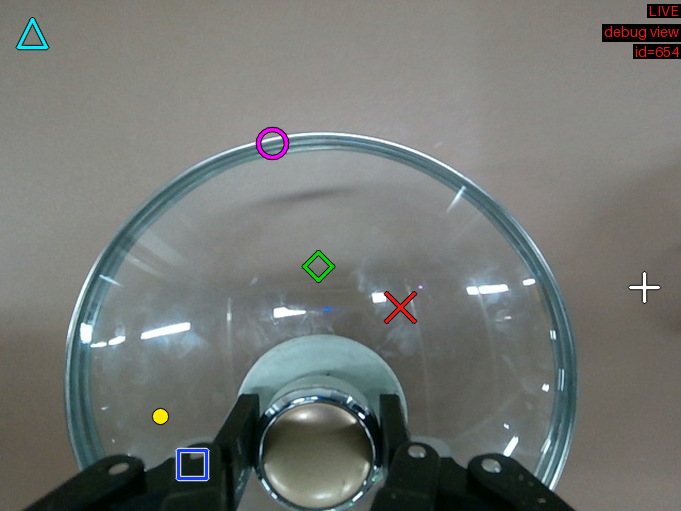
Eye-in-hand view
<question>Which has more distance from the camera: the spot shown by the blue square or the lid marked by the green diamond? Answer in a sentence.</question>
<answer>The lid marked by the green diamond lies farther out.</answer>
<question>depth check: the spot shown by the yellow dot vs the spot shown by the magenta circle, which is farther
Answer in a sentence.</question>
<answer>That's the spot shown by the yellow dot.</answer>
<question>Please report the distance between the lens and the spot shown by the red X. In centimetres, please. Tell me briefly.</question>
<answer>About 29.1 centimetres from the camera.</answer>
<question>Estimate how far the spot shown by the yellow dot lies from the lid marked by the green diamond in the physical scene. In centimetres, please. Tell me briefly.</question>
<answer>Close to 13.9 centimetres.</answer>
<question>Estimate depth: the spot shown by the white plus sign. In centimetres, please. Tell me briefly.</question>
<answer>Somewhere near 31.0 centimetres.</answer>
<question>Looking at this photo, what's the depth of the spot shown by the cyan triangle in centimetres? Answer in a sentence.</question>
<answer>I'd estimate 28.7 centimetres.</answer>
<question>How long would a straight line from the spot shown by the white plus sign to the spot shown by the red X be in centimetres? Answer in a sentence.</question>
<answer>It comes to 18.9 centimetres.</answer>
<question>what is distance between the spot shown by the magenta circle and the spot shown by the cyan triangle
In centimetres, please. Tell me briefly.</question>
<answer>About 23.2 centimetres.</answer>
